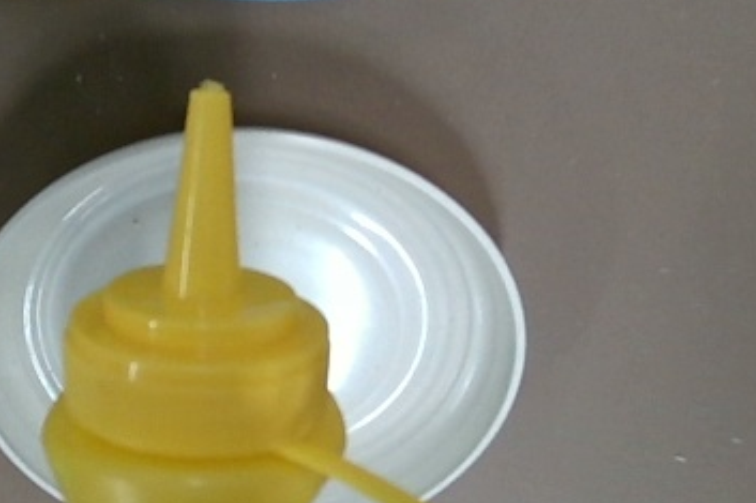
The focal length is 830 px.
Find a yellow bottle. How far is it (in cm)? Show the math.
Position in the image: (195, 356)
Endpoints: (67, 385), (315, 493)
Span in the image = √((315 − 67)² + (493 − 385)²) = 270 px
True span ≈ 3.7 cm
Distance from the camera = focal length × true span ÷ span in the image = 830 × 3.7 ÷ 270 = 11.4 cm
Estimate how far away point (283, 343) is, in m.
0.113
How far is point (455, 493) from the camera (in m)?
0.371
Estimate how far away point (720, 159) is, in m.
0.274
